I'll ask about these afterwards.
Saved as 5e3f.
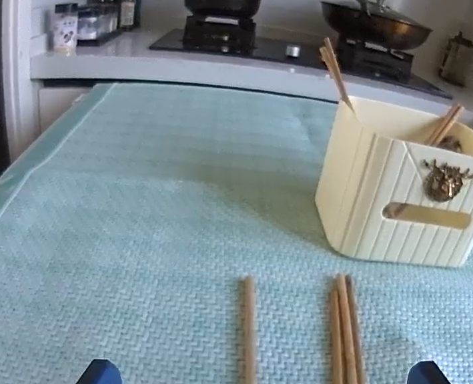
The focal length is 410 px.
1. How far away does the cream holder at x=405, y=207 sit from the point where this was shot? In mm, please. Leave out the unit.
346
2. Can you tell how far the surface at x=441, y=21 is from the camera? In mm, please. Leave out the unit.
1273
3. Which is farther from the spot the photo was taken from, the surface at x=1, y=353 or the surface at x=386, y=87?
surface at x=386, y=87
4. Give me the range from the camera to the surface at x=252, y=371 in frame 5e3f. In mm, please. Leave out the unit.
245
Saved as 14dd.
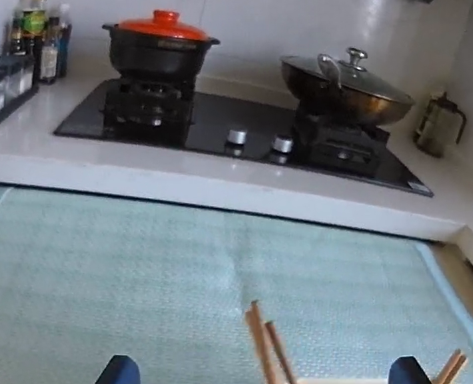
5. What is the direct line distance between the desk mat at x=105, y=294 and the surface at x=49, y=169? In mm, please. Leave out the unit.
255
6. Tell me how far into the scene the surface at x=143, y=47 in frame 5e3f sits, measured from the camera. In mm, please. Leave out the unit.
910
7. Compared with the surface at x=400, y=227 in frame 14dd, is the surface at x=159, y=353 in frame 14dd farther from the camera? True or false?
false
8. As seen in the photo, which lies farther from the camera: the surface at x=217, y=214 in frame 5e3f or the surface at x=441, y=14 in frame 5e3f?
surface at x=441, y=14 in frame 5e3f
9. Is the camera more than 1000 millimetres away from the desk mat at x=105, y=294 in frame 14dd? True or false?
false
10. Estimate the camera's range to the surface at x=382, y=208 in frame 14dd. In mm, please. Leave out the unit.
686
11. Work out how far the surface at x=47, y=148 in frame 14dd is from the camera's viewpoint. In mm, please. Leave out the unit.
622
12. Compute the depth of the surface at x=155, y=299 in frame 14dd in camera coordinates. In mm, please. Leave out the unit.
456
